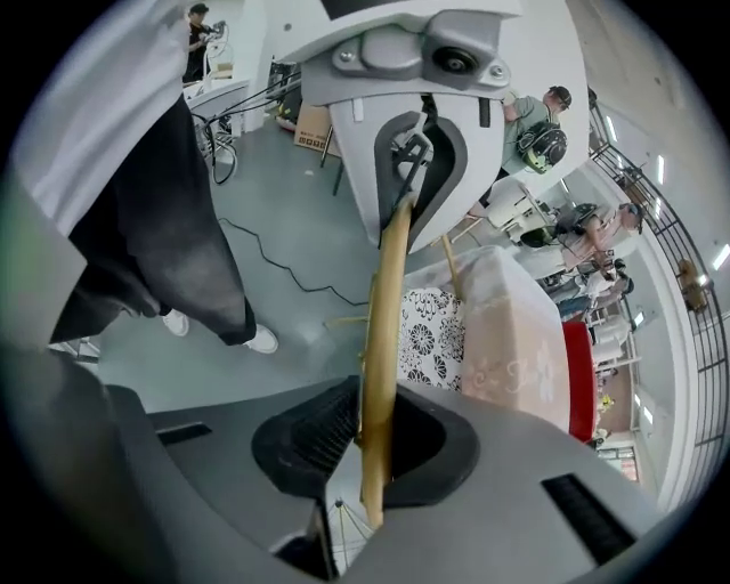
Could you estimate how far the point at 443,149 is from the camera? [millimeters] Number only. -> 82
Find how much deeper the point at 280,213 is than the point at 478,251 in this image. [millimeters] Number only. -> 459
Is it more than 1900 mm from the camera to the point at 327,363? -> No
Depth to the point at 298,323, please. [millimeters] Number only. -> 756
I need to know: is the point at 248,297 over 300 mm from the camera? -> Yes
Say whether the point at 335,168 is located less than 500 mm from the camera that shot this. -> No
